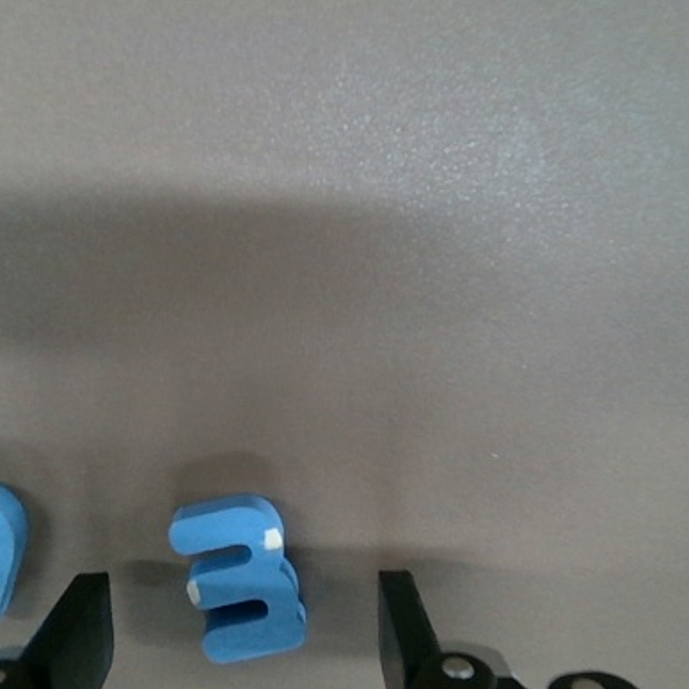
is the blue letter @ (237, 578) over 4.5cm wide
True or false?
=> False.
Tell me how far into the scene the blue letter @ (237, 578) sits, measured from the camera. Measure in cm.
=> Somewhere near 15.0cm.
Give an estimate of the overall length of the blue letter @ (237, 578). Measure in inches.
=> Estimated 1.5in.
